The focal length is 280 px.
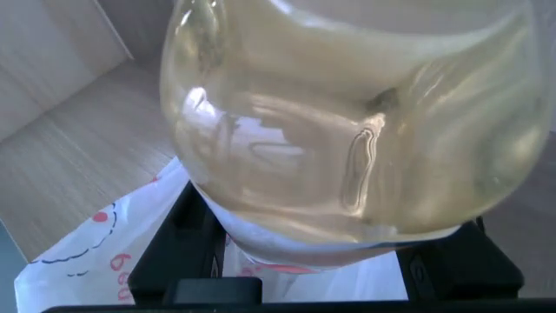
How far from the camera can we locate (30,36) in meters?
0.486

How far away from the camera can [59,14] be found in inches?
19.70

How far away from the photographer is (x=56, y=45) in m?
0.514

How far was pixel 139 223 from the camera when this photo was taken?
0.254 meters

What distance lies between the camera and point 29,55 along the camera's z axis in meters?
0.494

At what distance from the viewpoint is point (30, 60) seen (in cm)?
49.8

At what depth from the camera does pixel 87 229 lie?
0.811ft

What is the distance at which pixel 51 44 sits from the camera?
1.671 ft

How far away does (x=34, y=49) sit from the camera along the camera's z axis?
1.626 feet
